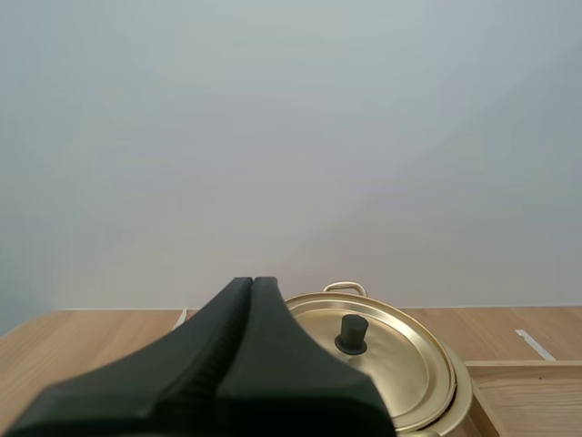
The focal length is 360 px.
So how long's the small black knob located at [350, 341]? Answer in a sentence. Taking its longest dimension, the small black knob located at [350, 341] measures about 3.2 centimeters.
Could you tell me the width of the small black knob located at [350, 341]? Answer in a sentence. The real-world width of the small black knob located at [350, 341] is close to 2.1 centimeters.
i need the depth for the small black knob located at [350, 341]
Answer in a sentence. Relative to the camera, the small black knob located at [350, 341] sits at a depth of 29.2 centimeters.
